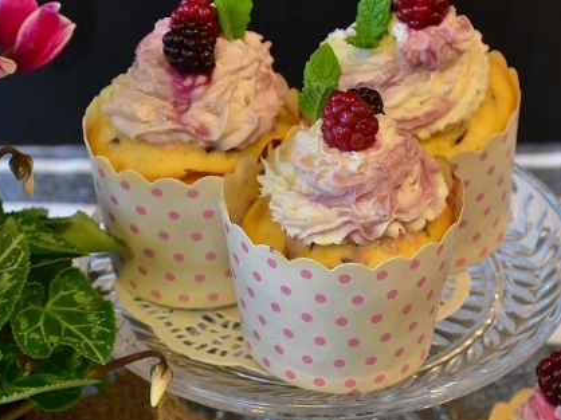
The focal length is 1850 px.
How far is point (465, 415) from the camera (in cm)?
69.2
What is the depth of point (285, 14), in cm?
82.7
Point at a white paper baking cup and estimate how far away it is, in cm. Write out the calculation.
Location: (332, 305)
Endpoints: (232, 265), (431, 345)
Span in the image = sqrt((431 - 232)^2 + (345 - 265)^2) = 214 px
Actual span: about 6.5 cm
Distance from the camera = focal length * actual span / span in the image = 1850 * 6.5 / 214 = 56.2 cm
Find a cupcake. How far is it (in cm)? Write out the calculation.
Location: (340, 242)
Endpoints: (332, 51), (337, 389)
Span in the image = sqrt((337 - 332)^2 + (389 - 51)^2) = 338 px
Actual span: about 10.2 cm
Distance from the camera = focal length * actual span / span in the image = 1850 * 10.2 / 338 = 55.8 cm
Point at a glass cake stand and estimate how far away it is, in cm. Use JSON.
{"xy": [397, 409], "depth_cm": 57.1}
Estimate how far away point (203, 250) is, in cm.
60.9
